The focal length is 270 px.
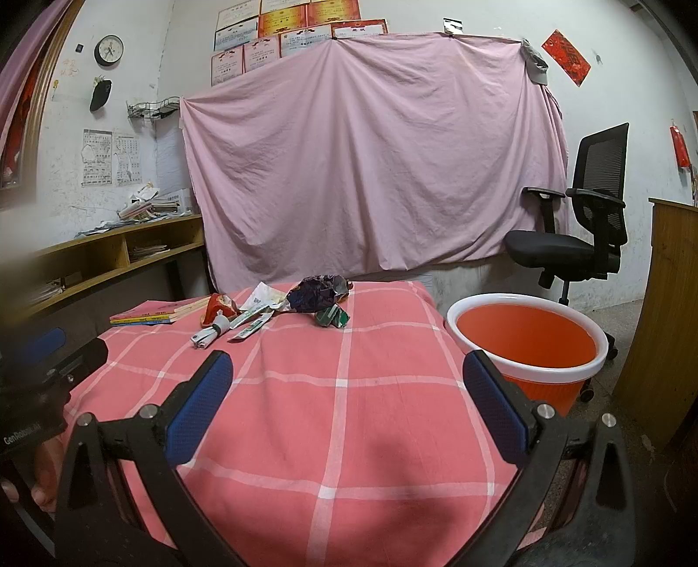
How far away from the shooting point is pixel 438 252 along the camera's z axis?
1124mm

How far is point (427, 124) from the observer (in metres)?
0.994

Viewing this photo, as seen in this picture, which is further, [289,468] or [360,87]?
[360,87]

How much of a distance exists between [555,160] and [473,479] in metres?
1.430

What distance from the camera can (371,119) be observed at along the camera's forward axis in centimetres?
101.0

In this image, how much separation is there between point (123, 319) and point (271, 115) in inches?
41.84

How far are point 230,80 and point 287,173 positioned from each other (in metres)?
0.638

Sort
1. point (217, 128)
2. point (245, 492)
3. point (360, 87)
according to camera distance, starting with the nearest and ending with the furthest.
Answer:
point (245, 492)
point (360, 87)
point (217, 128)

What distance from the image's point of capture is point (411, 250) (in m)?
1.138

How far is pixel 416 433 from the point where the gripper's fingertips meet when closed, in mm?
89

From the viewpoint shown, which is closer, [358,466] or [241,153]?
[358,466]

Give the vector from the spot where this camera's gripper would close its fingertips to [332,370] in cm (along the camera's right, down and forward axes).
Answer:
(-1.1, 4.8, 10.4)

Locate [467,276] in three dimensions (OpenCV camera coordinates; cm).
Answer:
(58.2, -0.5, 116.7)

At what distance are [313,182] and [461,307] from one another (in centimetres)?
90.1

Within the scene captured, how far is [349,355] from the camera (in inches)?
10.05

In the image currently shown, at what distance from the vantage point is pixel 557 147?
0.888 meters

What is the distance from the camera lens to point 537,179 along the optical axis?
3.209ft

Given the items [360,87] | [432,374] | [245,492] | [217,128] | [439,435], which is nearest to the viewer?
[245,492]

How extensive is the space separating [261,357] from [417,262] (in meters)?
0.984

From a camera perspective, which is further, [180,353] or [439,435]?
[180,353]

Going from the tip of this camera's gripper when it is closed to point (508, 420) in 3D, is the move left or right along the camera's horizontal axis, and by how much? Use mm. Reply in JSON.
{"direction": "right", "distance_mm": 51}

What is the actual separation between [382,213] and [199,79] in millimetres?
1279

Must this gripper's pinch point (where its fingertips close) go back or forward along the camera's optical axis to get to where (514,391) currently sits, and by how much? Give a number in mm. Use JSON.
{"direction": "back", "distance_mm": 58}

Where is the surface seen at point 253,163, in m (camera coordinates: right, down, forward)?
(-0.414, -0.525, 1.115)

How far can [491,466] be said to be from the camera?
4.84 inches

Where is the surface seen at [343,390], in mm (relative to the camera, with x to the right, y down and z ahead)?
(0, 93, 208)

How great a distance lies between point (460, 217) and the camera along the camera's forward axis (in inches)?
42.61
